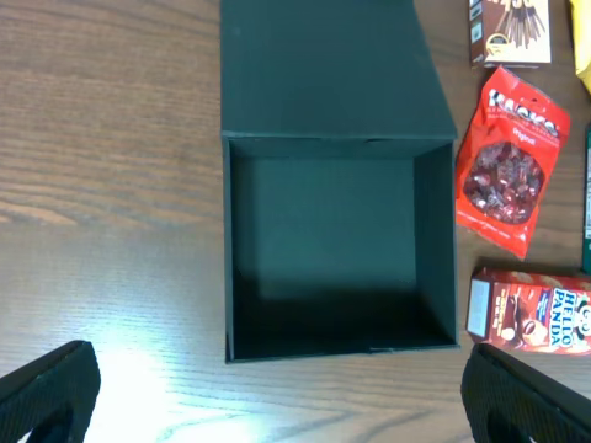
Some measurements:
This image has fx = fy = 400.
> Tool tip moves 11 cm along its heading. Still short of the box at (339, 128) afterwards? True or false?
true
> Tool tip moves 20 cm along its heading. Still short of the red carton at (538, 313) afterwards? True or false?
true
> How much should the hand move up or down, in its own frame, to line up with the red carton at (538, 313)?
down 17.8 cm
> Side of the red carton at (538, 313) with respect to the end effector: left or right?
right
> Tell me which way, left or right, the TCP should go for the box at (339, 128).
right
